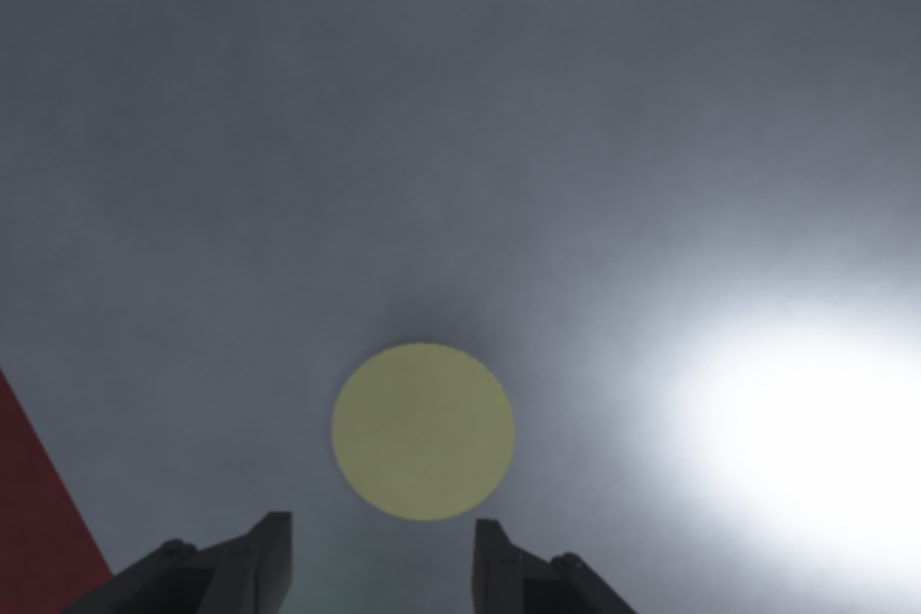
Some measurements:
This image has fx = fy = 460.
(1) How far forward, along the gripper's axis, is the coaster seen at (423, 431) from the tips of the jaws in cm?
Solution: Something like 11.6 cm.
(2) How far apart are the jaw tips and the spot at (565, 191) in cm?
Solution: My estimate: 18.6 cm.
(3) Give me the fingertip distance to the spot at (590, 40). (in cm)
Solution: About 23.9 cm straight-line.
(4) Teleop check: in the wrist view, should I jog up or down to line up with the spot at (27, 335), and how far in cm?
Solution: Approximately 4.5 cm up.
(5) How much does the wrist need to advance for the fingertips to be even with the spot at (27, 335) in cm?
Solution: Around 13.5 cm forward.
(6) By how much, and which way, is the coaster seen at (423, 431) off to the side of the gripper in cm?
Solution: My estimate is 0.9 cm right.
